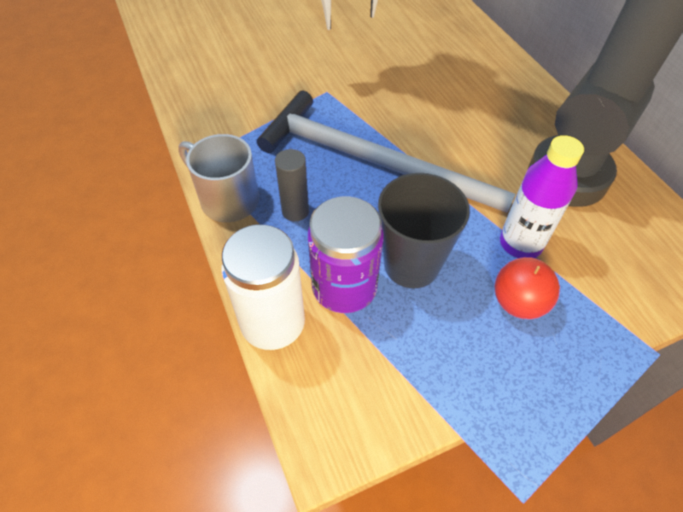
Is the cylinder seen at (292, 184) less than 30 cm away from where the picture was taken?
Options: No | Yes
No
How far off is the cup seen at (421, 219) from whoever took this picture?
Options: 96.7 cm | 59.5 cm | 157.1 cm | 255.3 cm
59.5 cm
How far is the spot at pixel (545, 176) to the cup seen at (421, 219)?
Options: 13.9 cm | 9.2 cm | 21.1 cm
13.9 cm
